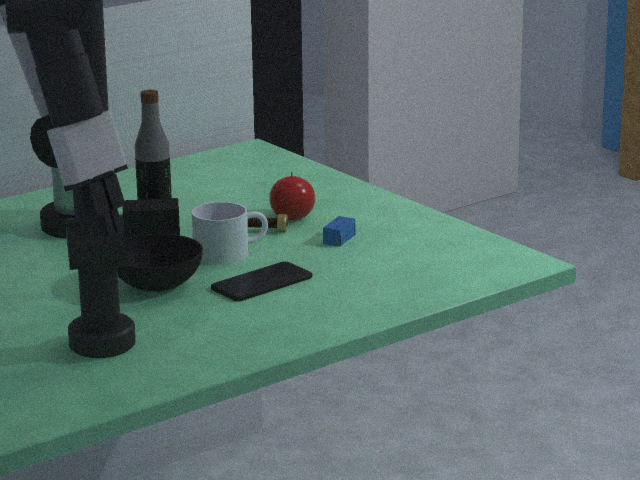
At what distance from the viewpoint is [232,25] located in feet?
10.948

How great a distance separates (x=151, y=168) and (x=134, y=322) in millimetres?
436

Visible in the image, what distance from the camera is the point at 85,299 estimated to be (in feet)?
7.987

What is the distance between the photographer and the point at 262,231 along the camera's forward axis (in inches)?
111.23

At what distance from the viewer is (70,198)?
2.895 metres

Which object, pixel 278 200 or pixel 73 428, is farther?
pixel 278 200

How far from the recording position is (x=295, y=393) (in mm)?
3857

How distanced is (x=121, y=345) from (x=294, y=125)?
2281 mm

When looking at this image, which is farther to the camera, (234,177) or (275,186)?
(234,177)

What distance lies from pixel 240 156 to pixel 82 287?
36.42 inches

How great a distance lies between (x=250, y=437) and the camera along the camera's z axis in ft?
12.004

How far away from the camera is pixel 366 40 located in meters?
4.607

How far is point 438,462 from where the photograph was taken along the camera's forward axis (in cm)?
354.3

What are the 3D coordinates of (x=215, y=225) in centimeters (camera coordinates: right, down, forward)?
(-16.9, -2.3, 275.3)

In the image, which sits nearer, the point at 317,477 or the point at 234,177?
the point at 234,177

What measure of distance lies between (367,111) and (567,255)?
67.5 centimetres

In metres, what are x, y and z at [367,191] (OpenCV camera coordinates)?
(0.087, -0.089, 3.106)
